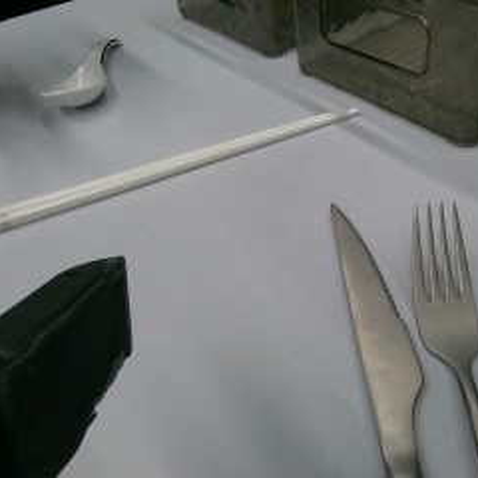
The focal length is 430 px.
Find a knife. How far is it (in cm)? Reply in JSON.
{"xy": [385, 347], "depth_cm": 16.5}
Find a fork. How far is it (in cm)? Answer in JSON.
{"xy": [445, 297], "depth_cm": 17.7}
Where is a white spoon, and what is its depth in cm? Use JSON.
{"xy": [80, 88], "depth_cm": 31.9}
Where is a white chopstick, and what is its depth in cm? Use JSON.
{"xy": [10, 216], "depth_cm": 24.6}
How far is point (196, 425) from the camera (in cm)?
15.5
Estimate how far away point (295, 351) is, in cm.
17.0
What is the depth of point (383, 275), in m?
0.189
